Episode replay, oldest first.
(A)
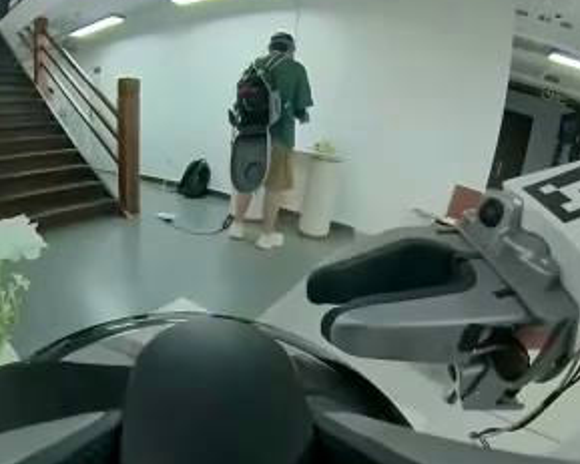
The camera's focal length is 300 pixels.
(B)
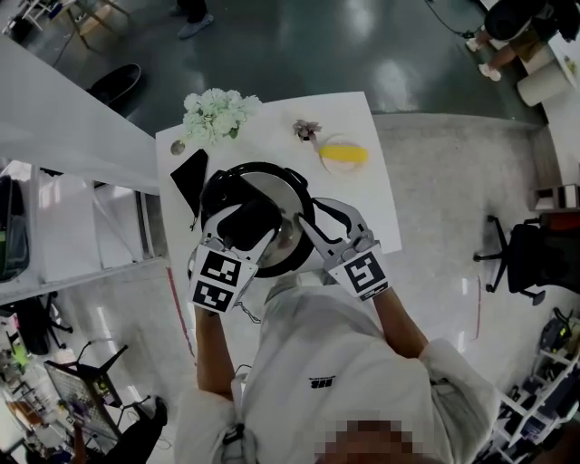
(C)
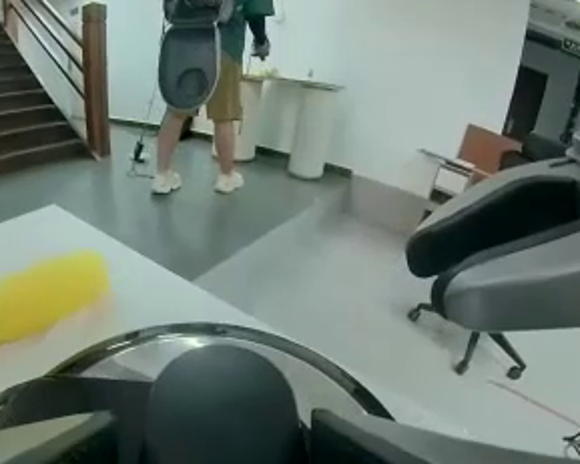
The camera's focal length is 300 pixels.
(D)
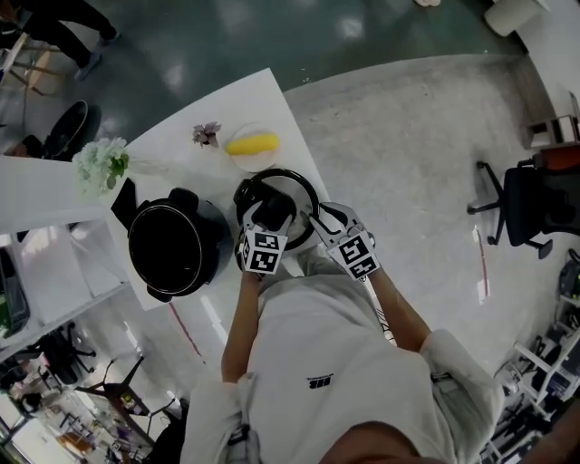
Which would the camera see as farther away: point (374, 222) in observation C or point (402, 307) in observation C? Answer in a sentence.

It's point (374, 222) in observation C.

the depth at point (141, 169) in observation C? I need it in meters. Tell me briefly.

2.09 metres or so.

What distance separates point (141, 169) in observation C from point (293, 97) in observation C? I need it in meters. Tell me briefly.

Looks like 1.48 metres.

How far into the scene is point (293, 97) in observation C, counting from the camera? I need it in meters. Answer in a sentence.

Point (293, 97) in observation C sits about 2.68 metres away.

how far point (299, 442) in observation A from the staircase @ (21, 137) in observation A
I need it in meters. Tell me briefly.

Best guess: 3.63 metres.

